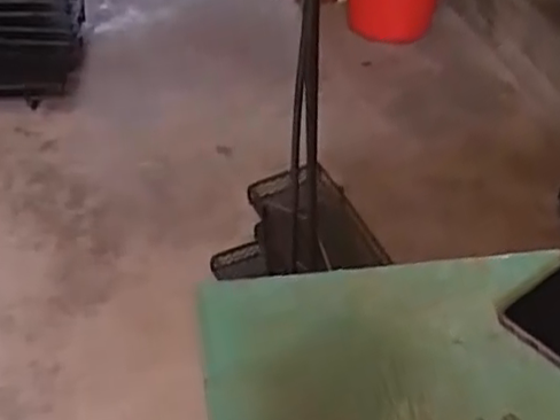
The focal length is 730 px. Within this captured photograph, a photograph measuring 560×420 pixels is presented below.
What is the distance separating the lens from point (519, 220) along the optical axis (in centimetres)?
185.2

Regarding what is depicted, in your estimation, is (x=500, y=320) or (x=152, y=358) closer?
(x=500, y=320)

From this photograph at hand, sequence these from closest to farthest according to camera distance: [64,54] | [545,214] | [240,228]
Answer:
1. [240,228]
2. [545,214]
3. [64,54]

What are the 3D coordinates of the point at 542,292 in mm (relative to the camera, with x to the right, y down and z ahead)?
(233, 73, 652)

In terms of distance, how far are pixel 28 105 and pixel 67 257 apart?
0.616 meters

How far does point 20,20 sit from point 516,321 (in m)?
1.820

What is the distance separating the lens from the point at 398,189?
5.824 feet

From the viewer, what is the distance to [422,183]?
1.802m

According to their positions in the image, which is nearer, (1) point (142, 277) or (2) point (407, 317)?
(2) point (407, 317)

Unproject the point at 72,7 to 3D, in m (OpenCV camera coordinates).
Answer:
(-0.597, -0.584, 2.086)

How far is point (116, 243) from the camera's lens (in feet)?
5.236

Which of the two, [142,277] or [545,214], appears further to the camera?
[545,214]

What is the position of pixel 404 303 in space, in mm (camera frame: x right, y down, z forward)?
(105, 79, 618)

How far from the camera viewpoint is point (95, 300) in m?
1.461

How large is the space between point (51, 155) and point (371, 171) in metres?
0.809

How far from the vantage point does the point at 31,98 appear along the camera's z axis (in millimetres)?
2022

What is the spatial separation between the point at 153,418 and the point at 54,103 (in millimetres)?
1068

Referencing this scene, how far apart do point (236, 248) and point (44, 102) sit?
84.3cm

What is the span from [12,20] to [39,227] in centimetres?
70.4

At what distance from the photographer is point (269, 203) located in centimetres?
130.4

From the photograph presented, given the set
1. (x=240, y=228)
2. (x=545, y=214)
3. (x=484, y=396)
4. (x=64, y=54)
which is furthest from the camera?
(x=64, y=54)

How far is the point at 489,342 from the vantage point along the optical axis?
0.608 metres

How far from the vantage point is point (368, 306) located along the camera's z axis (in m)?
0.613
